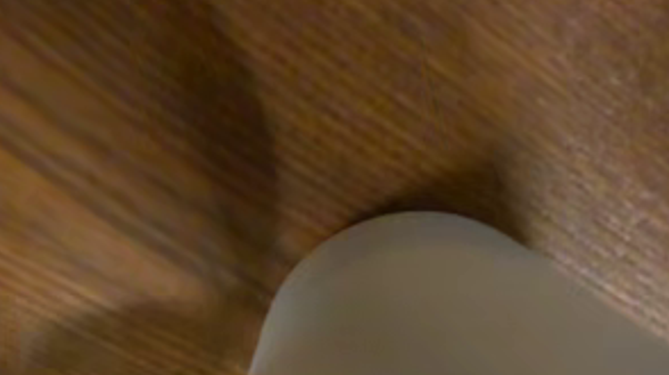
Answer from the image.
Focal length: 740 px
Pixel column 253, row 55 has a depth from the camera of 132 mm.
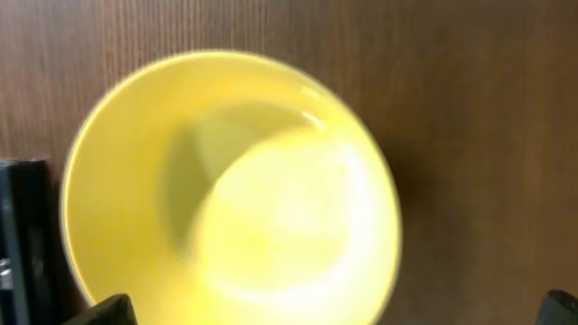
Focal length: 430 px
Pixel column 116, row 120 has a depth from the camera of 172 mm.
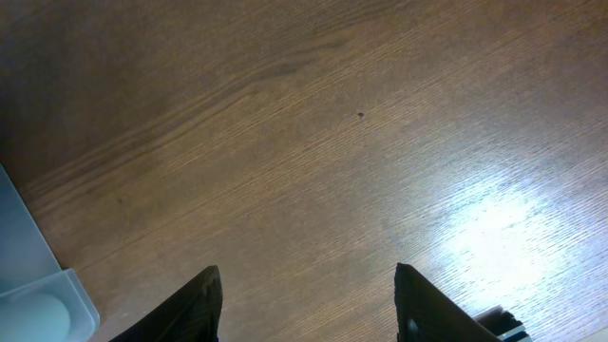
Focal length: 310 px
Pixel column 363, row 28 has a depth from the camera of 297 mm.
